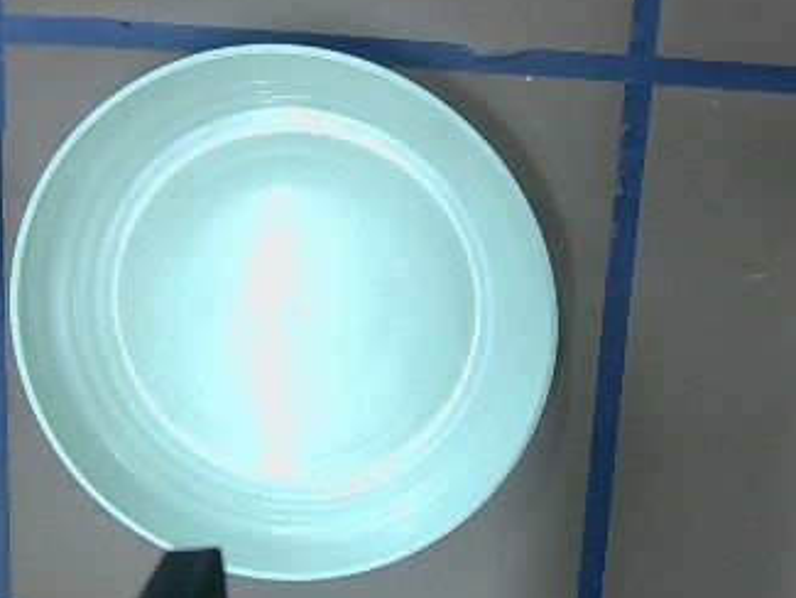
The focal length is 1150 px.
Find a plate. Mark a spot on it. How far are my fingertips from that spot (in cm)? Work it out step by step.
Where the fingertips would meet: pixel (569, 571), depth: about 15.9 cm
Plate: pixel (285, 319), depth: about 43.3 cm
Forward = object depth - fingertip depth = 43.3 - 15.9 = 27.4 cm
Right of the fingertips: about -8.8 cm
Down from the fingertips: about -2.8 cm
Straight-line distance = sqrt(forward^2 + right^2 + down^2) = sqrt(27.4^2 + (-8.8)^2 + (-2.8)^2) = 28.9 cm
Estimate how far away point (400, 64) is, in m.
0.419
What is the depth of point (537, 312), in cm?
41.9
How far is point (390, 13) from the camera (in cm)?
41.6
